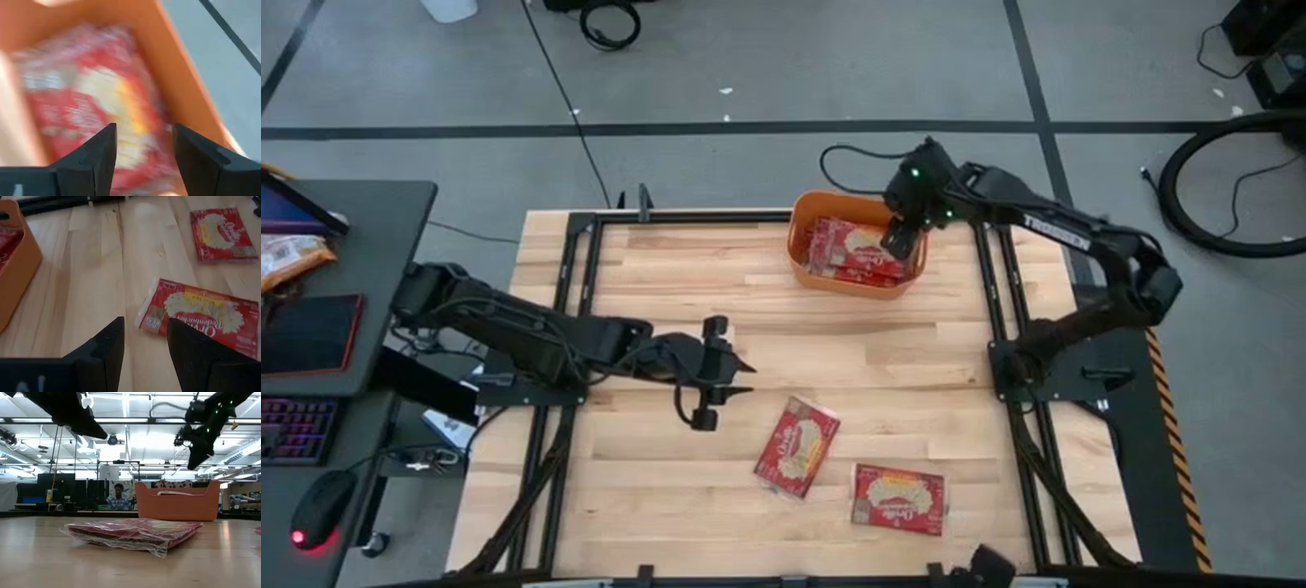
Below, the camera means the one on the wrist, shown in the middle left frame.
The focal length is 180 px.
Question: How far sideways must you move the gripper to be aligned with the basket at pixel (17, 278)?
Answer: 23.4 centimeters left

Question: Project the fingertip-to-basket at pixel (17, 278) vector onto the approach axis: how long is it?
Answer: 23.1 centimeters

